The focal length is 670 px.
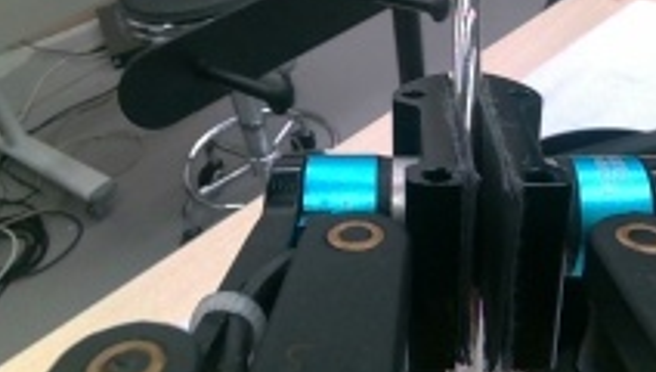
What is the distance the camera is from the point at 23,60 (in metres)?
2.254

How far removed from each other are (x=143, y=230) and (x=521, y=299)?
1.462 m

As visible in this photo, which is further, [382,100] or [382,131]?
[382,100]

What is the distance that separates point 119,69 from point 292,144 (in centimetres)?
82.1

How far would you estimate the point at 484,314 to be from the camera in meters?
0.093

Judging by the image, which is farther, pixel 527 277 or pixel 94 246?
pixel 94 246

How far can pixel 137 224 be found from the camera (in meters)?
1.508

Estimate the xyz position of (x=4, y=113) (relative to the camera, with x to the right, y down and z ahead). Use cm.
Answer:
(-75.1, -17.5, 165.3)

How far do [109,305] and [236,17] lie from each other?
0.261 metres

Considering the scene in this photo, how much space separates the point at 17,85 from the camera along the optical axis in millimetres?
2115

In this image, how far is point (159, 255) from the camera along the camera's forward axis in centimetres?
142.0

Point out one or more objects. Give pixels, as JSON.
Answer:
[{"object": "thin metal key ring", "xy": [465, 13]}]

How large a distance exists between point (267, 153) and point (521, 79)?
35.53 inches

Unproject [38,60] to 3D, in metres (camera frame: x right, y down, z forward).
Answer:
(-0.919, -0.406, 2.233)

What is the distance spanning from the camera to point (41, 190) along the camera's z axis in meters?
1.671

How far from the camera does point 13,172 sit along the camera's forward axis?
175.1cm

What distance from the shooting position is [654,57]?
0.488 m

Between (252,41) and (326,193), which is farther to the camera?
(252,41)
